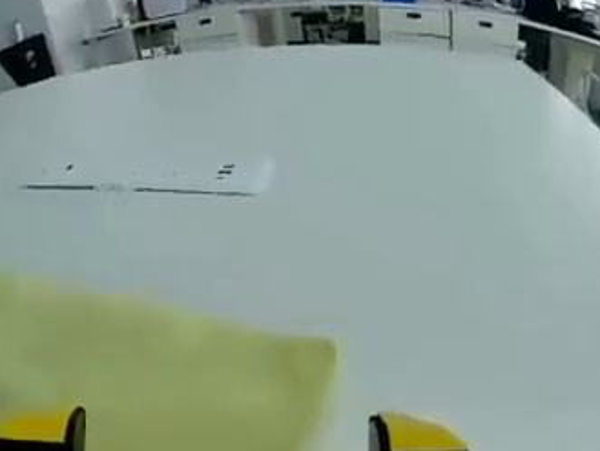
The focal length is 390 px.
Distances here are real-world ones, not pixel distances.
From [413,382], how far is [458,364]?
2.9 cm

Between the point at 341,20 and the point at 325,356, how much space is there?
443.5 cm

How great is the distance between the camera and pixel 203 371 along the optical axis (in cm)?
18.3

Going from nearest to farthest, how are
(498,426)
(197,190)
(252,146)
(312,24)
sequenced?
(498,426)
(197,190)
(252,146)
(312,24)

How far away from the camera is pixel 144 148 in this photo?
0.42 m

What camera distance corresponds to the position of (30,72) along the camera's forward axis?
1.89 metres

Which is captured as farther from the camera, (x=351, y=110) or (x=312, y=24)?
(x=312, y=24)

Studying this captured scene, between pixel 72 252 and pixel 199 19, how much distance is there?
81.24 inches

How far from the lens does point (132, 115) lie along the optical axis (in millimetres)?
520

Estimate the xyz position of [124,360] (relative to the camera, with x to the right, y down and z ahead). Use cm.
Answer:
(-9.4, 7.5, 18.6)

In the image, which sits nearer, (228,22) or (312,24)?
(228,22)

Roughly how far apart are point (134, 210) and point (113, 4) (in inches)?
90.83

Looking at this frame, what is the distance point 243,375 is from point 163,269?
0.349 feet

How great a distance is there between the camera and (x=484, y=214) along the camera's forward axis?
288 mm

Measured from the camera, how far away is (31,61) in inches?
74.09

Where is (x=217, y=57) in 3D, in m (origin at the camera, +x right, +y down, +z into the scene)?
(-0.172, -0.382, 0.796)

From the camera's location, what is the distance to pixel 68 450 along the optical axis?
69mm

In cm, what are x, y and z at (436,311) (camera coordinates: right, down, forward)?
(8.3, 4.9, 21.4)

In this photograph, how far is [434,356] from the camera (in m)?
0.19

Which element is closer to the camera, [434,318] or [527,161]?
[434,318]

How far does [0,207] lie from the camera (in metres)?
0.34

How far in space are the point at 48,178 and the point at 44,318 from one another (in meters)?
0.24

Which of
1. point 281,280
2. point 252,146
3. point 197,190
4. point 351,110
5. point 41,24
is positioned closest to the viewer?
point 281,280
